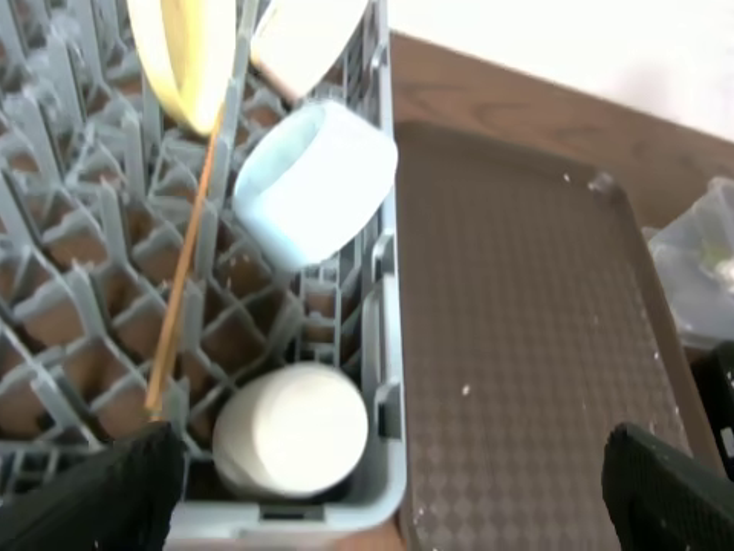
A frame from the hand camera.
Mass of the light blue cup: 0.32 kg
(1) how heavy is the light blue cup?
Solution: The light blue cup is 0.32 kg.
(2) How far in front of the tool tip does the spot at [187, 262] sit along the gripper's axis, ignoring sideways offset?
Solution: 221 mm
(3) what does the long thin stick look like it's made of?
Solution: It looks like wood or bamboo.
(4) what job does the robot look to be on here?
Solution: loading or unloading a dish rack
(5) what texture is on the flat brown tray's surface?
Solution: a raised grid of small squares
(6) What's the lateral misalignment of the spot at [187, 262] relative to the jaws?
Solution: 128 mm left
